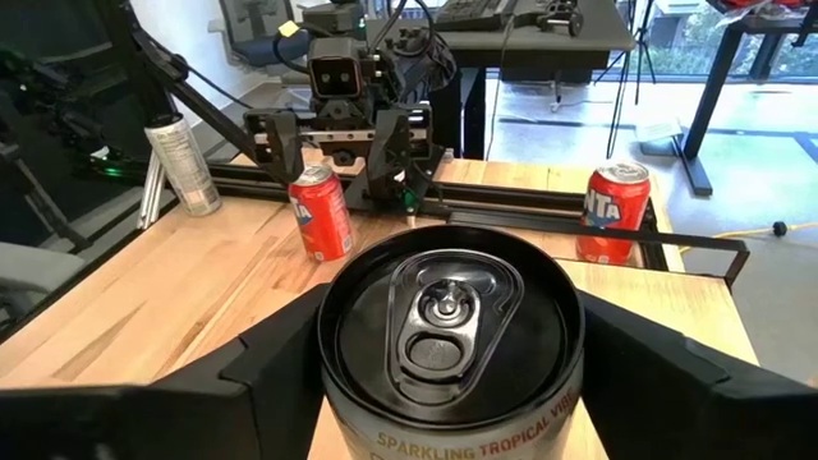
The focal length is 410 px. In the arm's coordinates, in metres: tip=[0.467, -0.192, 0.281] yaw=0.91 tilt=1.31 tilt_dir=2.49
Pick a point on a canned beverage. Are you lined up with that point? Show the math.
Canned beverage: at (450, 334)
Spot straight below the gripper: (456, 299)
Offset right in the image: about -0.003 m
Offset up in the image: about -0.020 m
Image right, in the arm's axes = (cos(yaw), sin(yaw)) = (cos(0.91), sin(0.91)) = (0.614, 0.790)
Image up, in the arm's axes = (-sin(yaw), cos(yaw)) = (-0.790, 0.614)
Move = offset right * image right + offset up * image up = -0.003 * (0.614, 0.790) + (-0.020) * (-0.790, 0.614) = (0.014, -0.015) m
New position = tip + move = (0.467, -0.192) + (0.014, -0.015) = (0.481, -0.207) m
Length of the move = sqrt(0.014^2 + (-0.015)^2) = 0.021 m
Lined up (within 0.02 m)? 0.021 >= 0.02, so no
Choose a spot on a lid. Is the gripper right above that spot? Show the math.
Lid: at (626, 171)
Spot straight below the gripper: (456, 299)
Offset right in the image: about 0.217 m
Offset up in the image: about 0.331 m
Image right, in the arm's axes = (cos(yaw), sin(yaw)) = (cos(0.91), sin(0.91)) = (0.614, 0.790)
Image up, in the arm's axes = (-sin(yaw), cos(yaw)) = (-0.790, 0.614)
Move = offset right * image right + offset up * image up = 0.217 * (0.614, 0.790) + 0.331 * (-0.790, 0.614) = (-0.128, 0.375) m
New position = tip + move = (0.467, -0.192) + (-0.128, 0.375) = (0.339, 0.183) m
Length of the move = sqrt((-0.128)^2 + 0.375^2) = 0.396 m
Lined up (within 0.02 m)? 0.396 >= 0.02, so no
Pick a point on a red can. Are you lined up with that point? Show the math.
Red can: at (316, 191)
Spot straight below the gripper: (456, 299)
Offset right in the image: about -0.136 m
Offset up in the image: about 0.348 m
Image right, in the arm's axes = (cos(yaw), sin(yaw)) = (cos(0.91), sin(0.91)) = (0.614, 0.790)
Image up, in the arm's axes = (-sin(yaw), cos(yaw)) = (-0.790, 0.614)
Move = offset right * image right + offset up * image up = -0.136 * (0.614, 0.790) + 0.348 * (-0.790, 0.614) = (-0.358, 0.106) m
New position = tip + move = (0.467, -0.192) + (-0.358, 0.106) = (0.109, -0.086) m
Length of the move = sqrt((-0.358)^2 + 0.106^2) = 0.373 m
Lined up (within 0.02 m)? 0.373 >= 0.02, so no
